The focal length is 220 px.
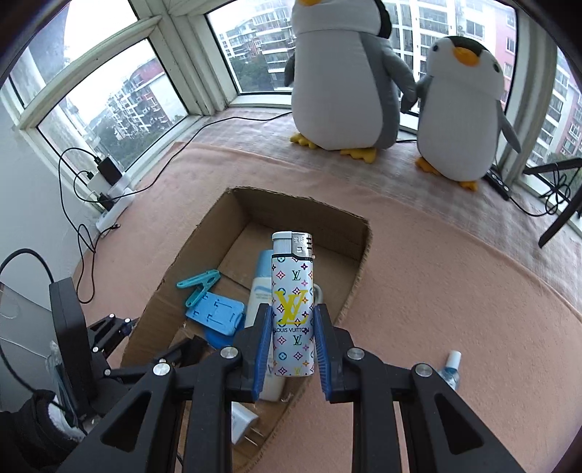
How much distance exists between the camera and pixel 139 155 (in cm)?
46.9

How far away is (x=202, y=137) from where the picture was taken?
0.472 metres

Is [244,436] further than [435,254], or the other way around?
[435,254]

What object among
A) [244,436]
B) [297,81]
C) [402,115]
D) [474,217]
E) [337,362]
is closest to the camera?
[337,362]

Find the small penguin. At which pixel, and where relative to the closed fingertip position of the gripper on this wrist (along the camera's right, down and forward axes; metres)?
(461, 120), offset (0.203, -0.196, 0.047)

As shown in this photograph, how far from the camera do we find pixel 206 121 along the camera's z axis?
0.517m

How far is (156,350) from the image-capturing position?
0.210 m

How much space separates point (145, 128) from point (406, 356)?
2.356 ft

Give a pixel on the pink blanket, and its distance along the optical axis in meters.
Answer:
(455, 261), 0.206 meters

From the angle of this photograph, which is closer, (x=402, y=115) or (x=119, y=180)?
(x=402, y=115)

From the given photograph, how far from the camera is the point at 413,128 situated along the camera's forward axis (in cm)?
30.9

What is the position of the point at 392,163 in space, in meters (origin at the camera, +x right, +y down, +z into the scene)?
(0.152, -0.135, 0.297)

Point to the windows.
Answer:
[109,94]

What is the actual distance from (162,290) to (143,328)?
48mm

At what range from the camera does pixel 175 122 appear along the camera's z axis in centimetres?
50.5

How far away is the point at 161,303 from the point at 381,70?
384mm

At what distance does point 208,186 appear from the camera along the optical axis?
356 millimetres

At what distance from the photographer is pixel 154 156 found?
47.6cm

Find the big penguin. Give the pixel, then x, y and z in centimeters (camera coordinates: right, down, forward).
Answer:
[342, 72], at (6.4, -23.0, 21.5)

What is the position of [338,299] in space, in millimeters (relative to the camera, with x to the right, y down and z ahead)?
(45, 46, 213)

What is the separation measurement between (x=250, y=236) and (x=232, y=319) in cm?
10.9
